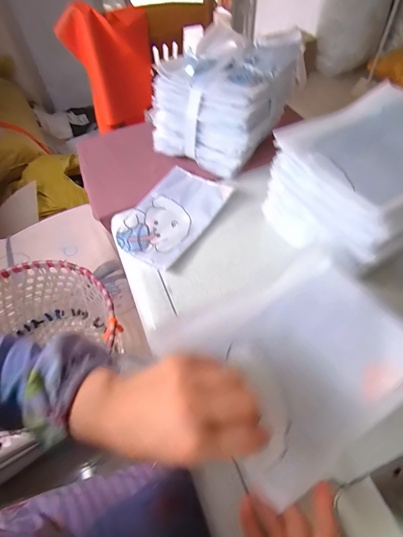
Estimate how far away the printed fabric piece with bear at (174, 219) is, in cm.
53.3
